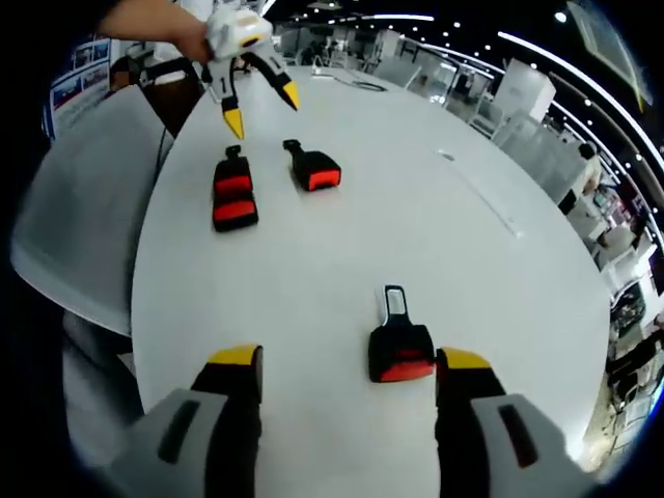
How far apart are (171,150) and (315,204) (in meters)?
0.353

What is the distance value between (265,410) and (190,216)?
0.760ft

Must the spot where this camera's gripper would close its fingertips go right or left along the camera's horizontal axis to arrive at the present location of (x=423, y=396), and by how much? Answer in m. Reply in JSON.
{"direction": "right", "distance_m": 0.070}

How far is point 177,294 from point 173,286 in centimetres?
1.1

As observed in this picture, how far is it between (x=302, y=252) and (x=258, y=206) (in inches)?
3.41

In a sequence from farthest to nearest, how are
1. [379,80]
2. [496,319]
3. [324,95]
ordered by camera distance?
1. [379,80]
2. [324,95]
3. [496,319]

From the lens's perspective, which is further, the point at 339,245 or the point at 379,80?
the point at 379,80

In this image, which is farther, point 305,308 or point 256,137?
point 256,137

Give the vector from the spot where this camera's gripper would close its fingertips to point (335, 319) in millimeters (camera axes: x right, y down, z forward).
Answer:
(-7, -5, 61)

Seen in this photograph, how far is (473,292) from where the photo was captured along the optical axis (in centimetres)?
22.6

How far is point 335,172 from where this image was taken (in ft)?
0.881

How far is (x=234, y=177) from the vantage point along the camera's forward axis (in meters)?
0.230

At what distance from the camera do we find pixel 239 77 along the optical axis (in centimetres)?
83.8

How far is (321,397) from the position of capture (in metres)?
0.144

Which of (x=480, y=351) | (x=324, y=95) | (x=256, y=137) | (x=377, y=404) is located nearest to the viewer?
(x=377, y=404)

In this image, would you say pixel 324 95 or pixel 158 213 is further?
pixel 324 95

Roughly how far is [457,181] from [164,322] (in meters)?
0.508

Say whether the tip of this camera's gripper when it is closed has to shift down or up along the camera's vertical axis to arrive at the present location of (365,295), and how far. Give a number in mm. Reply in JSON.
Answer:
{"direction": "up", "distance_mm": 23}

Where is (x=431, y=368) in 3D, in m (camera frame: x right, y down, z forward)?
(0.072, 0.090, 0.145)

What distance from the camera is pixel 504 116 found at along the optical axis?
1910 millimetres

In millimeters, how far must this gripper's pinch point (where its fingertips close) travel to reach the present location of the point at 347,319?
62

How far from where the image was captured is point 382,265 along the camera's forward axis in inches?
8.96

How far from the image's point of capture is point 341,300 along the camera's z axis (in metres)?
0.197

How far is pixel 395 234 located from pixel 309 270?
0.372 ft

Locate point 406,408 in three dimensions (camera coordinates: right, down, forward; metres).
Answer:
(0.056, 0.130, 0.145)

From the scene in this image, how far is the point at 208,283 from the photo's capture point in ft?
0.601

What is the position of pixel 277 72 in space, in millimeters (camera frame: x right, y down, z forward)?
(-82, -242, 209)
